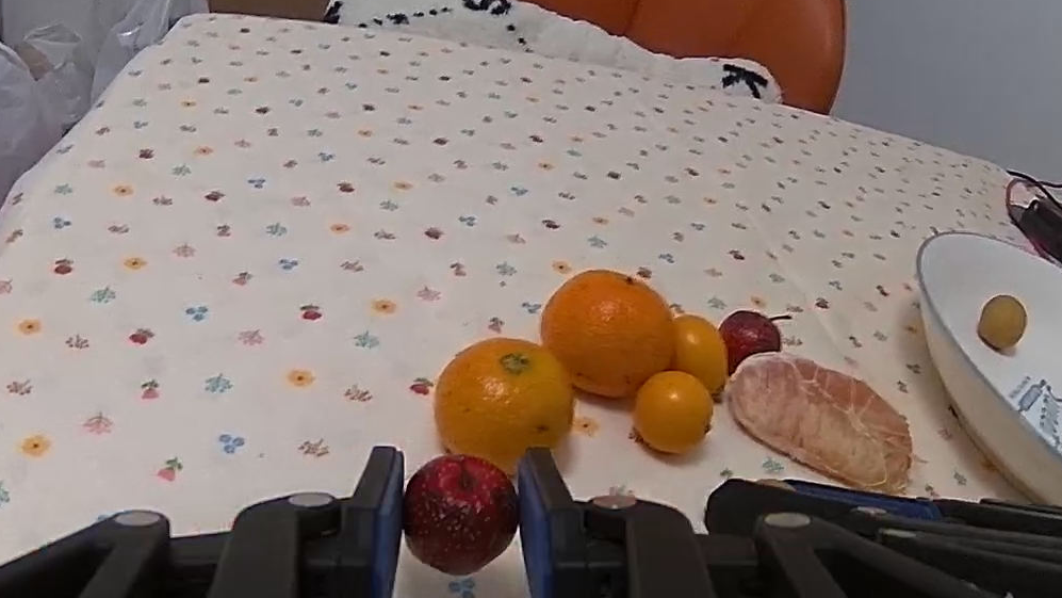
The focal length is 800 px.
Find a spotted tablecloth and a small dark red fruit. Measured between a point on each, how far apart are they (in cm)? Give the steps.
Spotted tablecloth: pixel (304, 228), depth ≈ 30.0 cm
Small dark red fruit: pixel (460, 513), depth ≈ 13.7 cm
Offset in the image plane ≈ 8.6 cm
Depth offset = 30.0 - 13.7 = 16.3 cm
Straight-line distance = sqrt(offset in the image plane^2 + depth offset^2) = sqrt(8.6^2 + 16.3^2) = 18.4 cm
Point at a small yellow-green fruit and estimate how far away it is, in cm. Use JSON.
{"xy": [1001, 321], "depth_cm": 32.4}
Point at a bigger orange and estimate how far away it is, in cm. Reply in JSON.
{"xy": [607, 332], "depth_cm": 24.2}
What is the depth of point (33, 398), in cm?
20.1
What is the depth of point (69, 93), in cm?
143.5
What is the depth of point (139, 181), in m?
0.303
